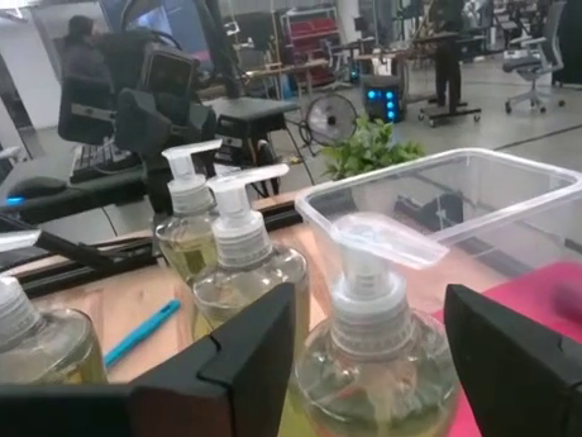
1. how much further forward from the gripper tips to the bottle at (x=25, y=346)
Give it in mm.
49
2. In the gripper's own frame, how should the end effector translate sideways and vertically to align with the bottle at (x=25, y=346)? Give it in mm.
141 left, then 53 down
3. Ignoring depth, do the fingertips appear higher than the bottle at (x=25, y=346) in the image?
yes
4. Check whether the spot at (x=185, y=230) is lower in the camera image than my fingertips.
no
